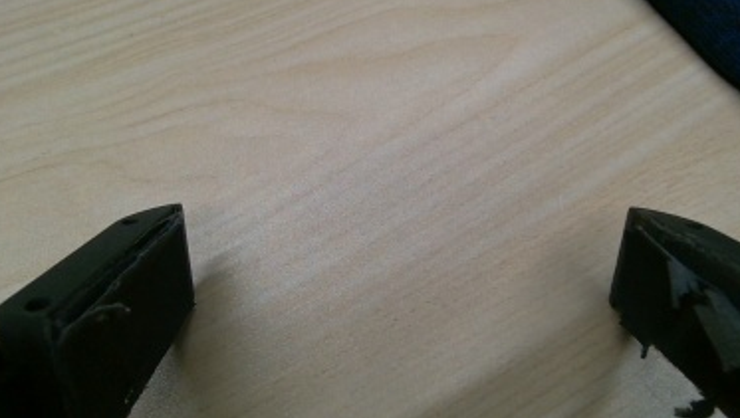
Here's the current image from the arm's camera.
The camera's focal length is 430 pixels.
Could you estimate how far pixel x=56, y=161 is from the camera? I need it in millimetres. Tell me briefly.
Seen from the camera, pixel x=56, y=161 lies at a depth of 113 millimetres.
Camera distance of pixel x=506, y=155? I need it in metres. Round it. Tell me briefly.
The z-distance from the camera to pixel x=506, y=155 is 0.11 metres.
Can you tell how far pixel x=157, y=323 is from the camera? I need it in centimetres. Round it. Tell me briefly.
In this image, the depth of pixel x=157, y=323 is roughly 7 centimetres.
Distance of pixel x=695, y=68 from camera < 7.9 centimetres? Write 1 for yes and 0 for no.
0
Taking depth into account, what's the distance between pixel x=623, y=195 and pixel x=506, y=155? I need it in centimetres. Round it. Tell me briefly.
Pixel x=623, y=195 and pixel x=506, y=155 are 3 centimetres apart.
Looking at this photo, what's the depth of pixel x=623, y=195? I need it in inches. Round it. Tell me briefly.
The distance between the lens and pixel x=623, y=195 is 4 inches.
